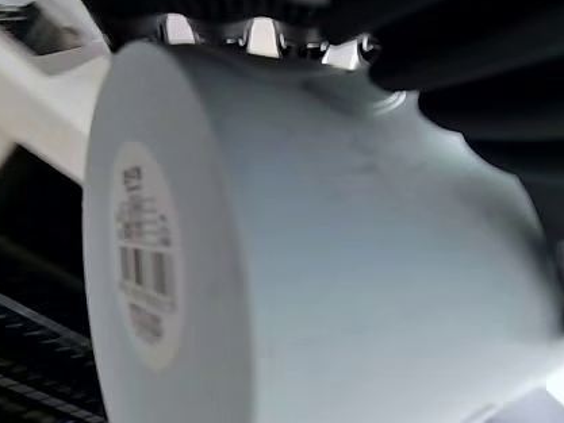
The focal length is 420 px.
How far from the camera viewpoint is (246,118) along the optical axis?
7.0cm

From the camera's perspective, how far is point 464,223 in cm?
7.9

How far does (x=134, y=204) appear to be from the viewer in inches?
3.66

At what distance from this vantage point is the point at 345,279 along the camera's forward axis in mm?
66

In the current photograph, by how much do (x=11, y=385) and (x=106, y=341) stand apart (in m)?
0.512

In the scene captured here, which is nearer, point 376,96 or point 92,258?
point 376,96

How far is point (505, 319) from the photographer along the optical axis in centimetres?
8.2

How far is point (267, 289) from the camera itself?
6.1 centimetres

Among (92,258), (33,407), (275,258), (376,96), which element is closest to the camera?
(275,258)

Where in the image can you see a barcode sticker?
[146,252]

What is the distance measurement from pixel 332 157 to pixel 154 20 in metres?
0.048

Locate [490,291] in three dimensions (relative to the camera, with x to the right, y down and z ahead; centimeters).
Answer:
(4.1, 1.6, 8.0)

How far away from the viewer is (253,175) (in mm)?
66

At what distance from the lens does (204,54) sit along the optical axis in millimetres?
77

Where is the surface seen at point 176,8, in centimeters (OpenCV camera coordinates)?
(-1.9, -3.8, 8.1)

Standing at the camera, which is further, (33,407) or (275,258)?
(33,407)

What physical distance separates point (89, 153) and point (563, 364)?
0.130m
